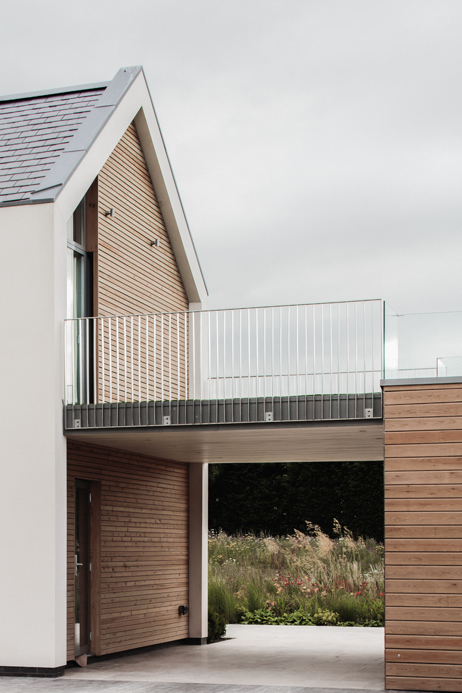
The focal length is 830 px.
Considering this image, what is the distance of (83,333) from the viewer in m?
10.7

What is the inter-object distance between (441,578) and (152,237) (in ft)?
24.4

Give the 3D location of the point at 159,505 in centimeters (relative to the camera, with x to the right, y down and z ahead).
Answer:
(-110, 245, 1277)

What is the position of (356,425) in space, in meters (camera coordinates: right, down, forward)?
(1.35, 0.85, 8.91)

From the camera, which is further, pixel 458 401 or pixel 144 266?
pixel 144 266

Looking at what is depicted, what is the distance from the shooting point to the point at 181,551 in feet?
44.3

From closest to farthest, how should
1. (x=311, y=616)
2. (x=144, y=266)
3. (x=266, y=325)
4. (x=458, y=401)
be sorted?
(x=458, y=401) → (x=266, y=325) → (x=144, y=266) → (x=311, y=616)

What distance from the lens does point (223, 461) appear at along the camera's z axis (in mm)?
13758

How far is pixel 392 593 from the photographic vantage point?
8.10 meters

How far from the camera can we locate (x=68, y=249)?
10.7 meters

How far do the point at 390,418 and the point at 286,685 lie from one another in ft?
9.91

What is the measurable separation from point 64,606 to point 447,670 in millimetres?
4177

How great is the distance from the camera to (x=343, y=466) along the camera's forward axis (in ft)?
68.8

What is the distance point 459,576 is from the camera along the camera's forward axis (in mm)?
7988

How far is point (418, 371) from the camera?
27.8ft

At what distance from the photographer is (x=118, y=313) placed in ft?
38.4

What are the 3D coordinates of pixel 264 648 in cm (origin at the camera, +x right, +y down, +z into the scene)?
(50, 452, 1234)

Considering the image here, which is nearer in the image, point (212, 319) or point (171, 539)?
point (212, 319)

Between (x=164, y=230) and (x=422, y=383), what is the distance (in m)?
6.71

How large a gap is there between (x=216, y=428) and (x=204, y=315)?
149 inches

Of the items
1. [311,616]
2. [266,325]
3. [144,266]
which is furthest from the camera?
[311,616]

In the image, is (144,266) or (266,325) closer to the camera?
(266,325)

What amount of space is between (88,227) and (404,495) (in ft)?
18.7
